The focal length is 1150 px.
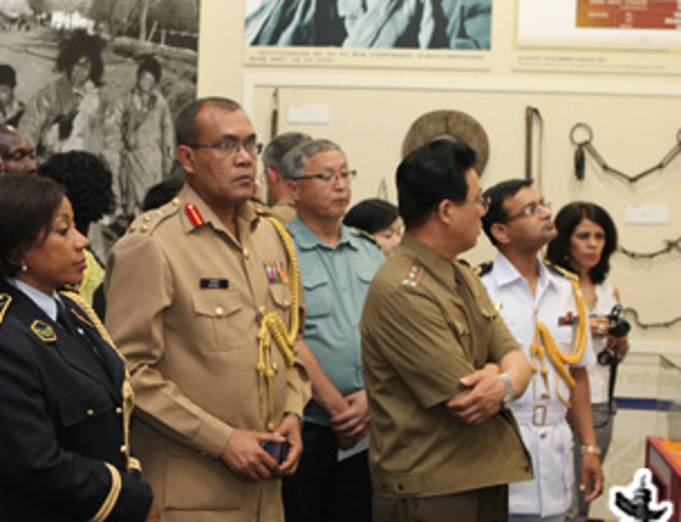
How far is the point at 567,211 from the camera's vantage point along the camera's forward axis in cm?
485

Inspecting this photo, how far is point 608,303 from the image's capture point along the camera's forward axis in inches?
192

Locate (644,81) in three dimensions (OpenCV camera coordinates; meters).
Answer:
(1.65, -0.97, 6.30)

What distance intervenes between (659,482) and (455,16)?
3185 mm

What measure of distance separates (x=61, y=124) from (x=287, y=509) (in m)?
2.89

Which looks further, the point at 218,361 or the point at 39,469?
the point at 218,361

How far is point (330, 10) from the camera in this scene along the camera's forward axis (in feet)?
21.1

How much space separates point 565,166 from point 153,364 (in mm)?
3918

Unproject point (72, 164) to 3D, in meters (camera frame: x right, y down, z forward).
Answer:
(-0.94, -0.34, 3.99)

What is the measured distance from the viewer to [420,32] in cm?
639

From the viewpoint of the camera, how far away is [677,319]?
20.7 ft

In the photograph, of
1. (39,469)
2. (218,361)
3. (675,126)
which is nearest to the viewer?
(39,469)

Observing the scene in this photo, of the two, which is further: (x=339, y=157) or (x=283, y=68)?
(x=283, y=68)

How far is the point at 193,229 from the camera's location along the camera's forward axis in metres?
3.02

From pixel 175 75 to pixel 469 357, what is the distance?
3.65 metres

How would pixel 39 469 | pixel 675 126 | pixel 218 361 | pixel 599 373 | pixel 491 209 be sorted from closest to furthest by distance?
pixel 39 469, pixel 218 361, pixel 491 209, pixel 599 373, pixel 675 126

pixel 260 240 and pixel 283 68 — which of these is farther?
pixel 283 68

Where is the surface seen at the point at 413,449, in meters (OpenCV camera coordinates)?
(0.19, 0.50, 3.07)

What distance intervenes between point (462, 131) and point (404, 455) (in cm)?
353

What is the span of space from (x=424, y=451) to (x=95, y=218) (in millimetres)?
1558

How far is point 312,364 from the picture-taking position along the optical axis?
3.78 meters

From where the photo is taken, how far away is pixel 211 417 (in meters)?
2.86

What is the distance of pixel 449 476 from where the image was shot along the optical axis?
3.03m
